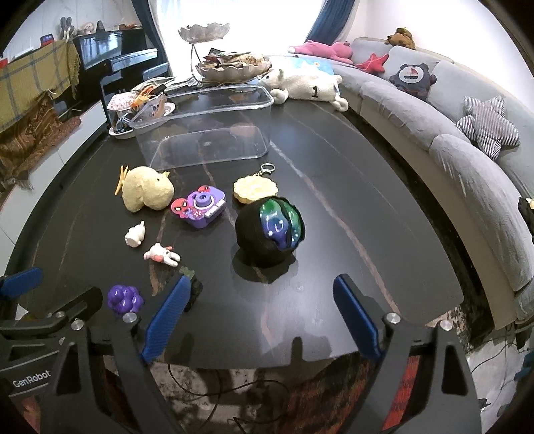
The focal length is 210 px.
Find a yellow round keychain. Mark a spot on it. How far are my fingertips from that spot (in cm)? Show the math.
Where the fingertips would meet: at (263, 273), depth ≈ 12.9 cm
Yellow round keychain: at (255, 189), depth ≈ 26.0 cm
Forward = object depth - fingertip depth = 26.0 - 12.9 = 13.1 cm
Right of the fingertips ≈ -0.8 cm
Down from the fingertips ≈ -7.2 cm
Distance = sqrt(forward^2 + right^2 + down^2) = sqrt(13.1^2 + (-0.8)^2 + (-7.2)^2) = 15.0 cm
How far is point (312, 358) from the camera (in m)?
0.145
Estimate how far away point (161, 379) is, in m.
0.395
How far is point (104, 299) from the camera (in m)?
0.171
